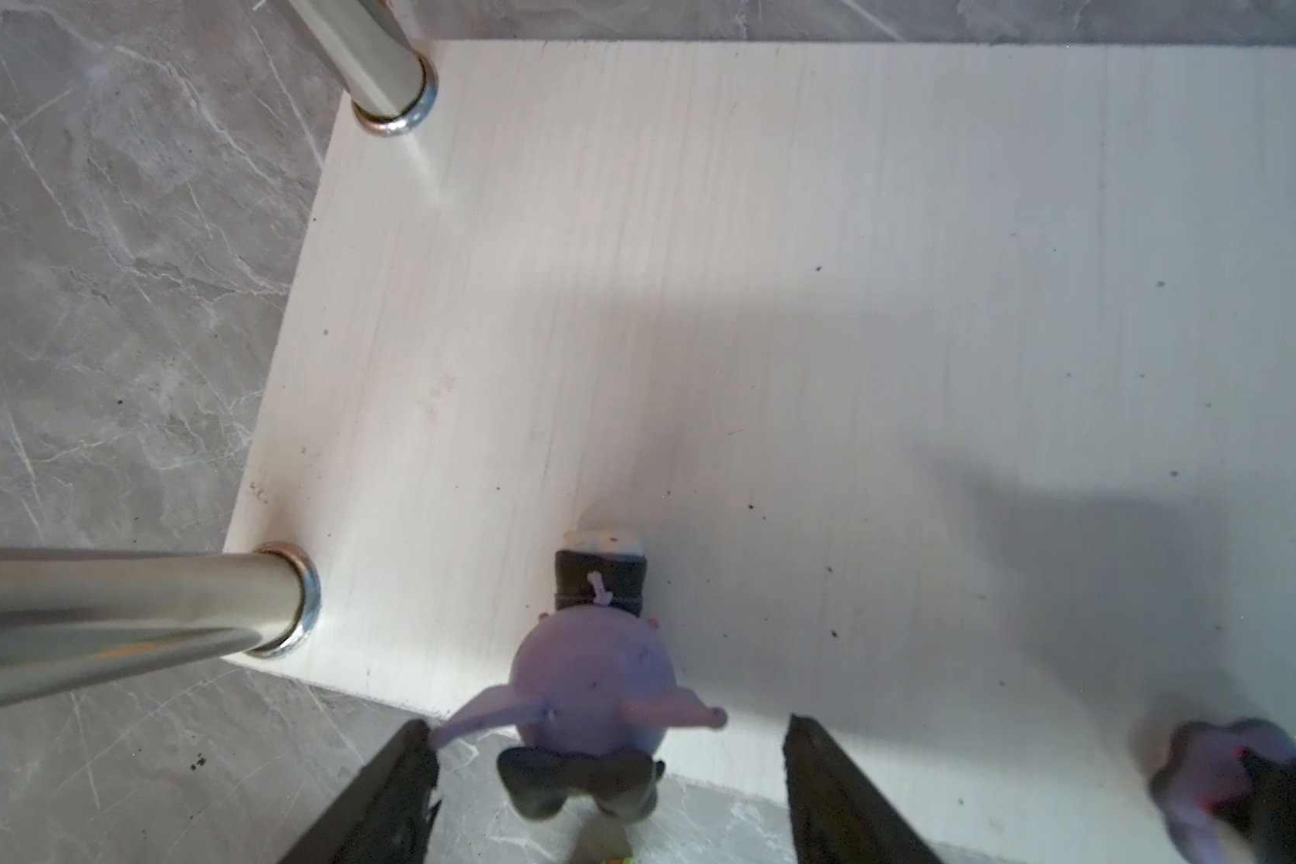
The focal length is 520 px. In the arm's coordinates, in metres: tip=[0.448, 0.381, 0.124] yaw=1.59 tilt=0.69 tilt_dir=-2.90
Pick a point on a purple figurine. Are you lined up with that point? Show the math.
Purple figurine: at (591, 699)
Spot straight below the gripper: (608, 733)
Error right in the image ≈ -0.004 m
Error up in the image ≈ 0.005 m
Image right, in the arm's axes = (cos(yaw), sin(yaw)) = (cos(1.59), sin(1.59)) = (-0.019, 1.000)
Image up, in the arm's axes = (-sin(yaw), cos(yaw)) = (-1.000, -0.019)
Move = error right · image right + error up · image up = -0.004 · (-0.019, 1.000) + 0.005 · (-1.000, -0.019) = (-0.005, -0.004) m
Goal = tip + move = (0.448, 0.381) + (-0.005, -0.004) = (0.443, 0.377) m
Distance to move = √((-0.005)² + (-0.004)²) = 0.006 m
Lined up (within 0.02 m)? 0.006 < 0.02, so yes
